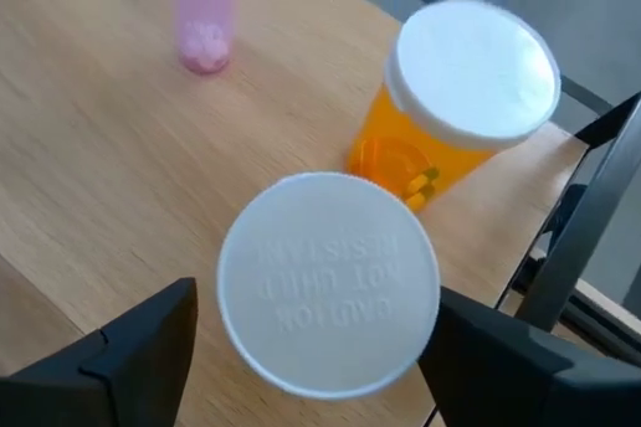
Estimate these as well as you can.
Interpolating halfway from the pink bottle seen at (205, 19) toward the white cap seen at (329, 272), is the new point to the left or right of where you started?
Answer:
right
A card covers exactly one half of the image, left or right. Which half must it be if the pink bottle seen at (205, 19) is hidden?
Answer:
left
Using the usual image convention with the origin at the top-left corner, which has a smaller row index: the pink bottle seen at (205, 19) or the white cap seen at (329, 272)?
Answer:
the pink bottle
